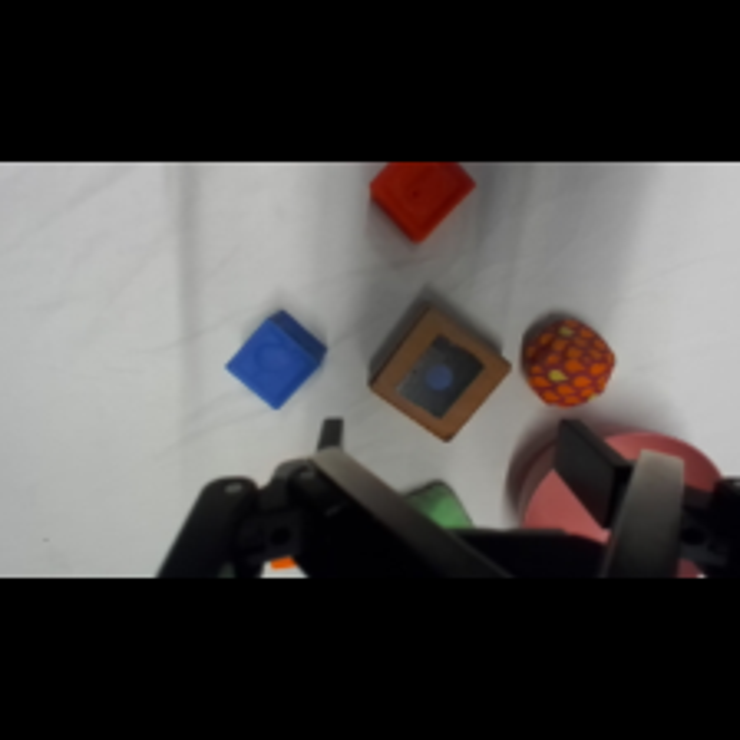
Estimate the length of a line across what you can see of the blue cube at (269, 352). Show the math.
Physical size ~ 5.3 cm
Endpoints: (251, 337), (302, 380)
Size in pixels = sqrt((302 - 251)**2 + (380 - 337)**2) = 67 px
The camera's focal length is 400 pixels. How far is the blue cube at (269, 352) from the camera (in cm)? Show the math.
Distance = focal length * physical size / size in pixels = 400 * 5.3 / 67 = 31.6 cm
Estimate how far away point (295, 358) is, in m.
0.324
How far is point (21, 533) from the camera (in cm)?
42.8
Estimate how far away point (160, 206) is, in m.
0.342
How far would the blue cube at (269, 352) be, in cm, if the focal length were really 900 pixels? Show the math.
Distance = focal length * physical size / size in pixels = 900 * 5.3 / 67 = 71.2 cm
